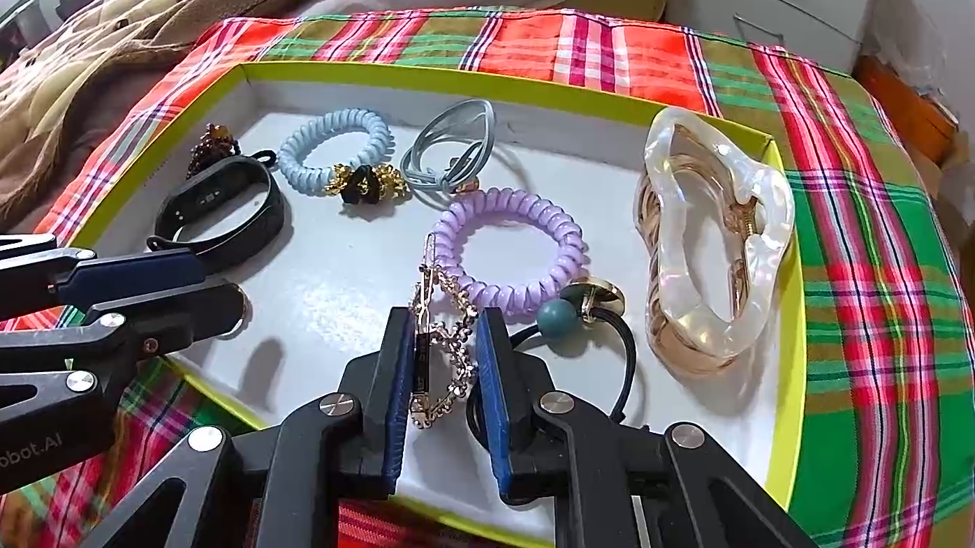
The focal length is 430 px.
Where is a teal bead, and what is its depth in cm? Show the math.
Position in the image: (559, 320)
Opposite edges: (538, 328), (576, 309)
Span in pixels = √((576 − 538)² + (328 − 309)²) = 42 px
Actual span ≈ 1.3 cm
Distance from the camera = focal length × actual span ÷ span in pixels = 430 × 1.3 ÷ 42 = 13.3 cm
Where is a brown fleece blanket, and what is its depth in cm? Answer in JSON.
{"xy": [97, 42], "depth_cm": 56.3}
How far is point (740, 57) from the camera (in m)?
0.216
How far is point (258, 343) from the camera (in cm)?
14.1
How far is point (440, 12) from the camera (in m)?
0.286
